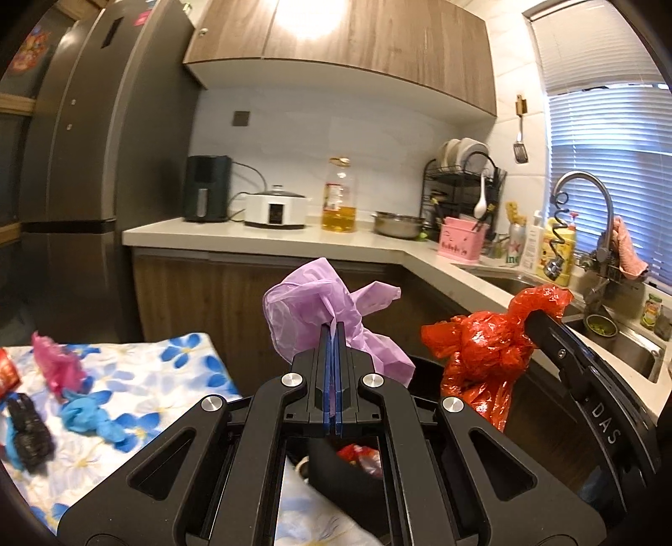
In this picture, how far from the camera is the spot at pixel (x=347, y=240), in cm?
89.5 cm
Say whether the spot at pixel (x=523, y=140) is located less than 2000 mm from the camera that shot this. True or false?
True
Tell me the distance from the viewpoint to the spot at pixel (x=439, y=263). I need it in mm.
692 mm
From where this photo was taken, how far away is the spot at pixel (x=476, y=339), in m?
0.138 m
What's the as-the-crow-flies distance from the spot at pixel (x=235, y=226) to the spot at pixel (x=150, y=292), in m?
0.423 m
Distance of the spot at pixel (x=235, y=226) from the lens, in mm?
948 mm
